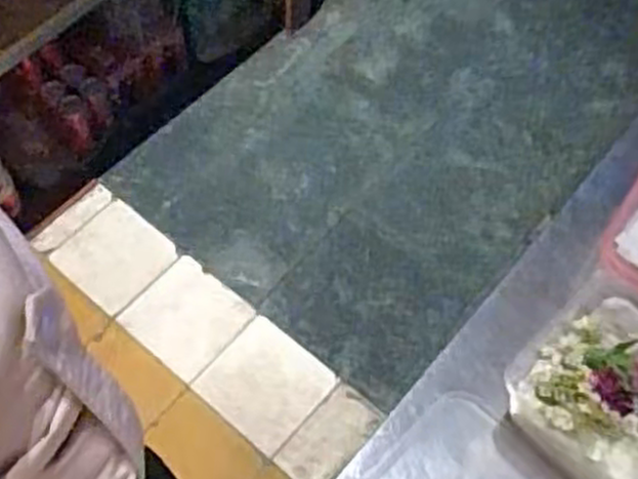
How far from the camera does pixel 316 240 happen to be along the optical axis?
1537 millimetres

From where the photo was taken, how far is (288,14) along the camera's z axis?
178.1 centimetres

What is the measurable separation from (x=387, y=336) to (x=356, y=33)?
730 mm

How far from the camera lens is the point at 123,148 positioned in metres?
1.588

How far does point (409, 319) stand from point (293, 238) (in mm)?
269

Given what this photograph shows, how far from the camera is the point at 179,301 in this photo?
1.430 meters

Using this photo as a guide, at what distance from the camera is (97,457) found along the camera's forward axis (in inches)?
11.51

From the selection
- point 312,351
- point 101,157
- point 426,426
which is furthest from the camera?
point 101,157

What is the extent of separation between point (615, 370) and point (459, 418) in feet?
0.354

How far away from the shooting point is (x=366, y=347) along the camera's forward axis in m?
1.422

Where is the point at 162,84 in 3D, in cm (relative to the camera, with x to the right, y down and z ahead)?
(-32.8, -32.2, 162.4)

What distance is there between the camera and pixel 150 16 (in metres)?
1.525

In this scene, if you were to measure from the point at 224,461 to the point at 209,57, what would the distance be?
33.68 inches

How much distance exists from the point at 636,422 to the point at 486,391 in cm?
9.8

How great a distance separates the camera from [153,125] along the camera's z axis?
163.0cm

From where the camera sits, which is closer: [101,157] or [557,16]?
[101,157]

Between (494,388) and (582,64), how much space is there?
1344mm

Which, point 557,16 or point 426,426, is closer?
point 426,426

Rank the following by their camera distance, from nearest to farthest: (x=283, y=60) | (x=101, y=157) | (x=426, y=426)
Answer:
1. (x=426, y=426)
2. (x=101, y=157)
3. (x=283, y=60)

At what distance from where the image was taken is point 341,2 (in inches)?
71.60

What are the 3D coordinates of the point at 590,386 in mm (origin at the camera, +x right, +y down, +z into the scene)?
(170, 93, 527)

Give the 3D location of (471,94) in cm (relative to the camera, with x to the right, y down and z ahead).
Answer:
(31.8, -30.7, 173.8)

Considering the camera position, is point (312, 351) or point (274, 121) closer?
point (312, 351)
